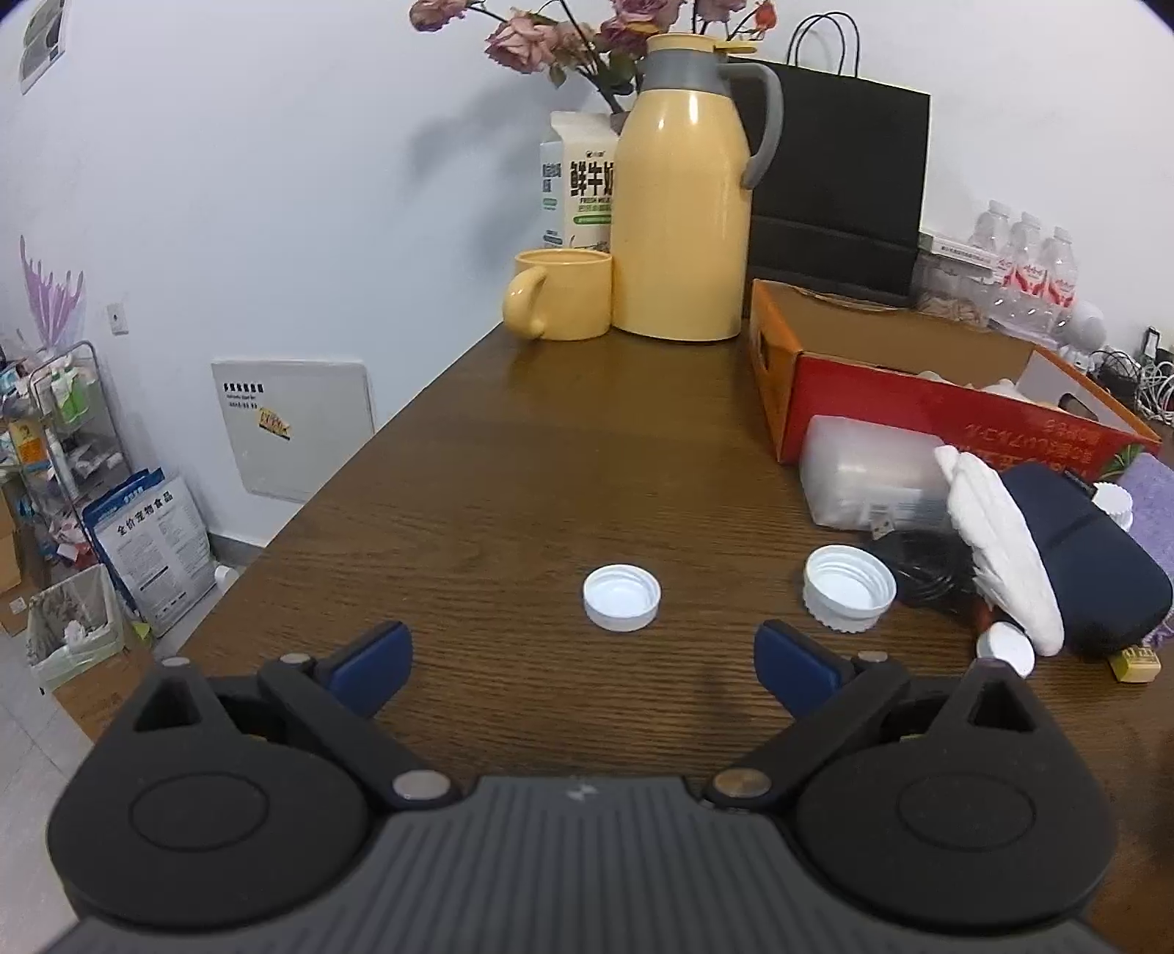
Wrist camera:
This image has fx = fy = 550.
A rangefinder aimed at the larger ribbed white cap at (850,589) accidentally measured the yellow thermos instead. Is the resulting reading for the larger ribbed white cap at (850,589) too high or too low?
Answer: too high
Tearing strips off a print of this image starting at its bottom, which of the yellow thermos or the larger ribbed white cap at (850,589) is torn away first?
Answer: the larger ribbed white cap
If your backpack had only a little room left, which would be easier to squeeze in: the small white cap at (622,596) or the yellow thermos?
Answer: the small white cap
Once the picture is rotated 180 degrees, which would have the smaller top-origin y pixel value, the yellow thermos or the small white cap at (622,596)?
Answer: the small white cap
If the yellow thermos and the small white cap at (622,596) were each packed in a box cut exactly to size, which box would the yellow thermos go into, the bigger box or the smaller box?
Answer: the bigger box
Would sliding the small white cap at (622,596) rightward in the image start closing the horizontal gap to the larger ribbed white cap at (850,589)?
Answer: yes
